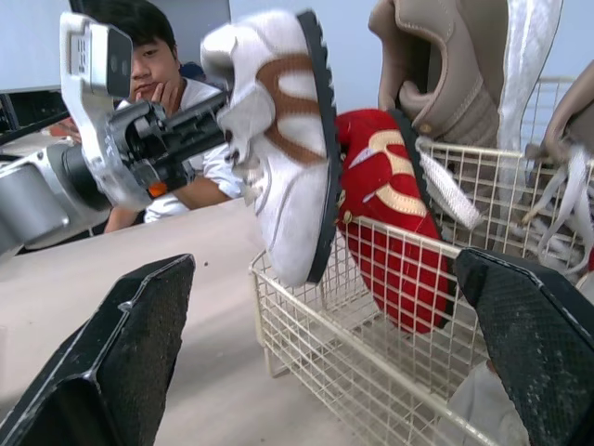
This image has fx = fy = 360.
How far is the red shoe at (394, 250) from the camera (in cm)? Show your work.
Actual size: about 15.5 cm
Endpoints: (359, 110), (415, 331)
Size in the image = sqrt((415 - 359)^2 + (331 - 110)^2) = 228 px
Distance = focal length * actual size / size in the image = 360 * 15.5 / 228 = 24.5 cm
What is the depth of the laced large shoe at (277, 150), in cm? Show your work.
Actual size: about 6.1 cm
Endpoints: (234, 162), (335, 135)
Size in the image = sqrt((335 - 234)^2 + (162 - 135)^2) = 105 px
Distance = focal length * actual size / size in the image = 360 * 6.1 / 105 = 20.9 cm
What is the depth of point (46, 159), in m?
0.23
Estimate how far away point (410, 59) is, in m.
0.28
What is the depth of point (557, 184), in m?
0.21
